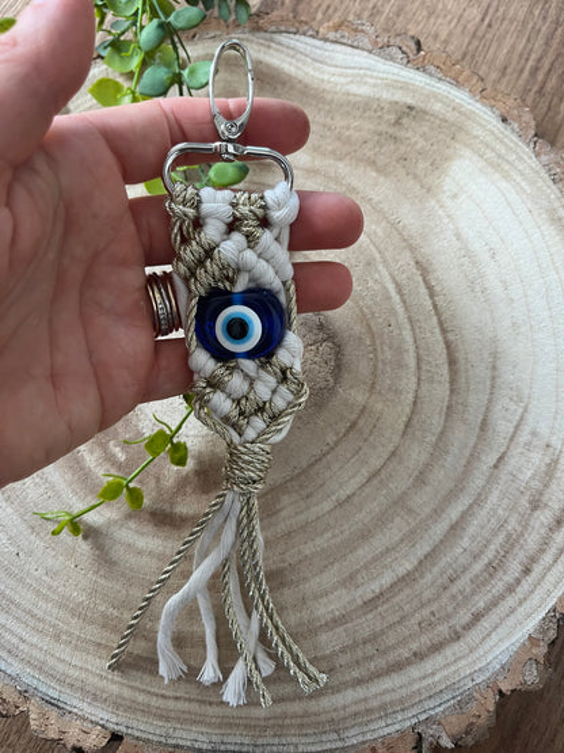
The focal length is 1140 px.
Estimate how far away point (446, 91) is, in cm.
39.0
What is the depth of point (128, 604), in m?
0.36
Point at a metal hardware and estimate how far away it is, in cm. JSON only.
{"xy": [227, 128], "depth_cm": 36.0}
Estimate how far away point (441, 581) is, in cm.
36.4
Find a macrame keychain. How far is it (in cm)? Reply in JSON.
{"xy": [233, 398], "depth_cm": 35.4}
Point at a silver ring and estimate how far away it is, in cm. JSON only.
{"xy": [163, 303], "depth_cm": 36.4}
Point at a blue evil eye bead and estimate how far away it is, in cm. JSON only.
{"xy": [240, 323], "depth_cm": 34.8}
